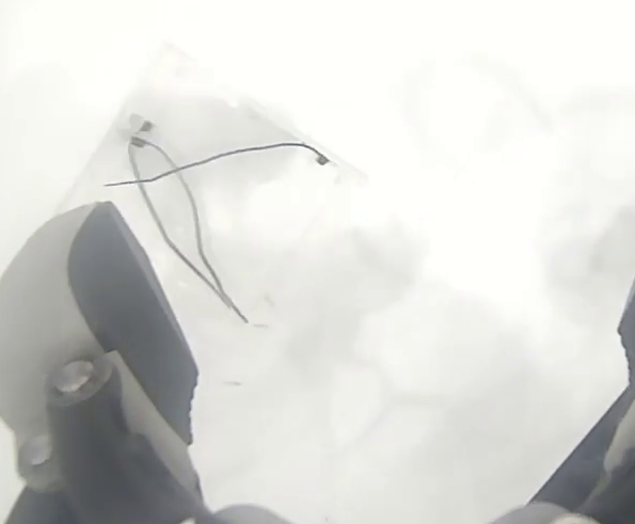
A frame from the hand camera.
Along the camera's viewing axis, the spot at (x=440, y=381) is 28.9 centimeters out.
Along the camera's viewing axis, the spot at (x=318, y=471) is 29.4 centimeters out.
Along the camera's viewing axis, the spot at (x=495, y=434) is 30.3 centimeters out.
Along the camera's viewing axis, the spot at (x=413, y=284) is 27.2 centimeters out.
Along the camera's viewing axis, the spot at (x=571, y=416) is 30.7 centimeters out.
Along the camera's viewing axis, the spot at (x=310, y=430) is 28.7 centimeters out.
